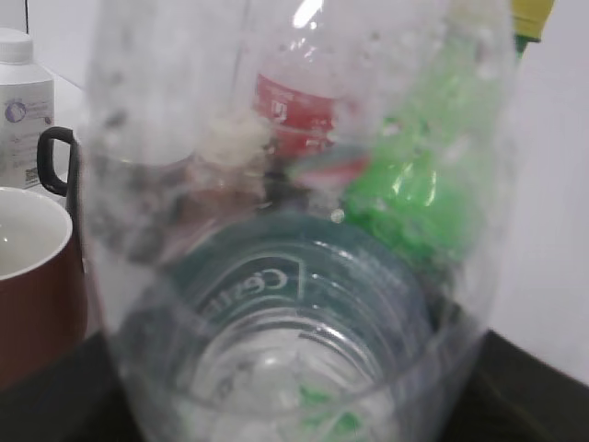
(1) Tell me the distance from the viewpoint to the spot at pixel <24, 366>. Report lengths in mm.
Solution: The spot at pixel <24, 366> sits about 205 mm away.
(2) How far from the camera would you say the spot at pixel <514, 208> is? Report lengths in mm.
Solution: The depth is 302 mm.
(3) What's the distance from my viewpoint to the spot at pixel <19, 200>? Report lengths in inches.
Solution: Somewhere near 9.5 in.
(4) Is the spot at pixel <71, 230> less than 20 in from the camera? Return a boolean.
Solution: True
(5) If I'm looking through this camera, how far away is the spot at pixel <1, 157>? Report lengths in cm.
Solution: That's 36.9 cm.
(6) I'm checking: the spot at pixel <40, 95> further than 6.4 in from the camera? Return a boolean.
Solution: True
